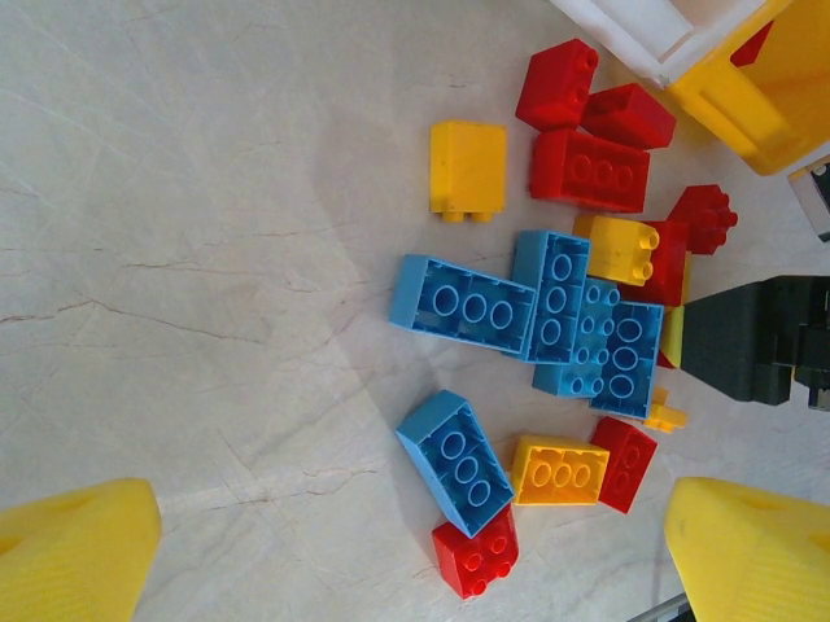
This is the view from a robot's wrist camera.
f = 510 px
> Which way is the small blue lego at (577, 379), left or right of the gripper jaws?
right
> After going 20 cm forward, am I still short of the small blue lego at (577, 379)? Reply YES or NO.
NO.
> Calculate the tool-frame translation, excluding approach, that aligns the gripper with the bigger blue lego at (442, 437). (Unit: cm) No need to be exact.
2 to the right / 8 down
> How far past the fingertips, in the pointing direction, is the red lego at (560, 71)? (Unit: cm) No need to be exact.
18
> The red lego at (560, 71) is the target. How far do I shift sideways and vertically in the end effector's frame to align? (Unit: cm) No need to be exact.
7 to the right / 7 up
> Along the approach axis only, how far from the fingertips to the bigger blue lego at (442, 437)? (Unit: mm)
111
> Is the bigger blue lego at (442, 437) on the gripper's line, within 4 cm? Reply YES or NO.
NO.
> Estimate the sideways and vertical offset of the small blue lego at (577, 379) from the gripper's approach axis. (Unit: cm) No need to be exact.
9 to the right / 7 down
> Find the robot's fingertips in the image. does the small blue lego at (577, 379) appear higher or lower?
Higher.
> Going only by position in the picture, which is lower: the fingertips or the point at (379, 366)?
The fingertips.
